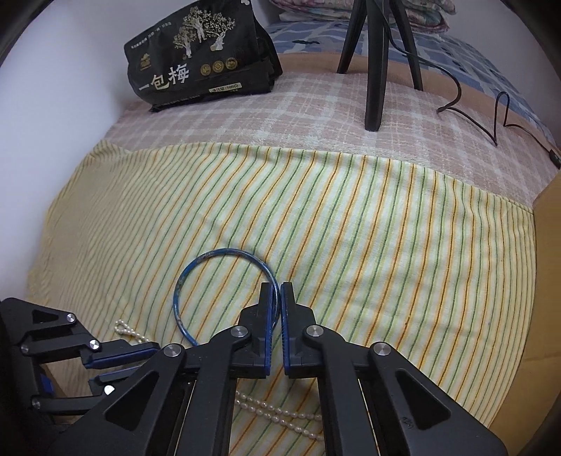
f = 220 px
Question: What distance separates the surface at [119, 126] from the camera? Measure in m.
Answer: 0.311 m

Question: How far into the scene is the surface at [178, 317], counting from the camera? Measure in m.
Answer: 0.125 m

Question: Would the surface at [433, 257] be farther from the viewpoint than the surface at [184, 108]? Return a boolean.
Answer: false

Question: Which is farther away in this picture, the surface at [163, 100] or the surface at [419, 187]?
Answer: the surface at [163, 100]

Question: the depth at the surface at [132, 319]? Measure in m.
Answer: 0.130 m

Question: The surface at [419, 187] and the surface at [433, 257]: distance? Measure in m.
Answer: 0.051 m

